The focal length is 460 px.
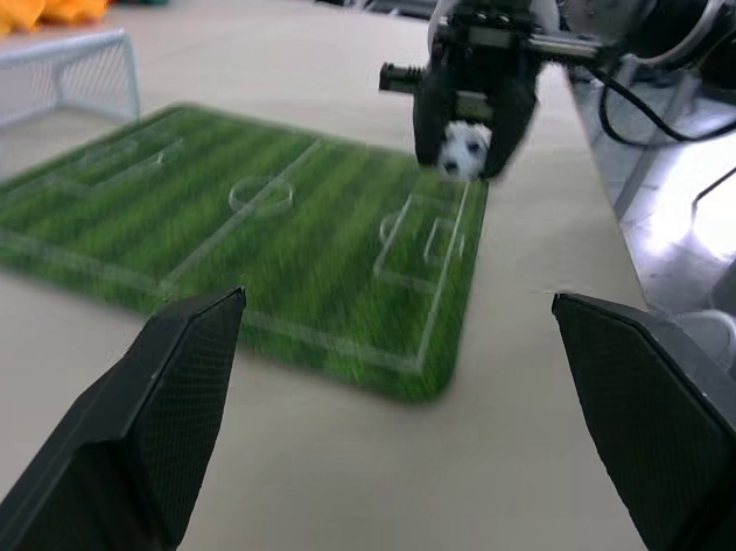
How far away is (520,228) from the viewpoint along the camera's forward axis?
260 millimetres

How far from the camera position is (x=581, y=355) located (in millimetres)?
90

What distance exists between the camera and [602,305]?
0.086m

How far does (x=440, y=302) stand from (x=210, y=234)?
0.372ft

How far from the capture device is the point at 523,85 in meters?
0.213

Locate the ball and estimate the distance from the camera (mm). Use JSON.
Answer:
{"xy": [465, 149], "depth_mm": 194}

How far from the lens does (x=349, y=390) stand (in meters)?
0.156

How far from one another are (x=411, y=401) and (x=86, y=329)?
0.122 meters

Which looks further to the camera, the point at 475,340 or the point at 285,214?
the point at 285,214

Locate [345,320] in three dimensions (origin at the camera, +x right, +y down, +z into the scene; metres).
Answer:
(-0.009, 0.018, 0.181)

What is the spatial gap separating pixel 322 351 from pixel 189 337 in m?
0.097

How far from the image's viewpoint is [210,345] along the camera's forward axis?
81 millimetres

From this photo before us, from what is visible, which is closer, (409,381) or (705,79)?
(409,381)

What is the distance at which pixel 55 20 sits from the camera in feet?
1.638

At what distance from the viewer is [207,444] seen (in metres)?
0.079

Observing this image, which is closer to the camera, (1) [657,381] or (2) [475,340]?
(1) [657,381]

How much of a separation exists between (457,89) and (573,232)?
107 mm

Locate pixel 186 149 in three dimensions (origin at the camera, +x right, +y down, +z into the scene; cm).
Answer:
(-11.6, -8.1, 29.2)
